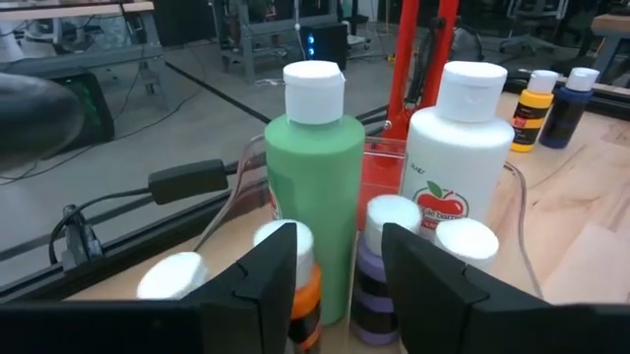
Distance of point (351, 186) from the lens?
Around 0.16 m
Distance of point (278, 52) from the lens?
Around 3.65 m
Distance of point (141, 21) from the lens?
Around 2.45 m
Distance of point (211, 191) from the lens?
Around 0.27 m
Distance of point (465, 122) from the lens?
Around 0.15 m
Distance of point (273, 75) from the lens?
Around 3.59 m
